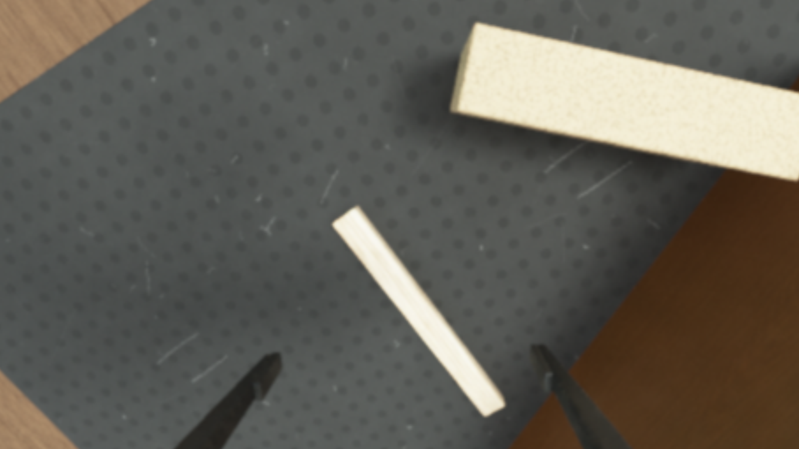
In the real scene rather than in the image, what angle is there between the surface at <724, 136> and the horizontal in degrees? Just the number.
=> 0
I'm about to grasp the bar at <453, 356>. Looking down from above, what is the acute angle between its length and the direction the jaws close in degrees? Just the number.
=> 57
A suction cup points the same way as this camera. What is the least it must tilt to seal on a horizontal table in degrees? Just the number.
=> 17
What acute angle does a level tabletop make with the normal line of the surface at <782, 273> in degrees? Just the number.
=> 0
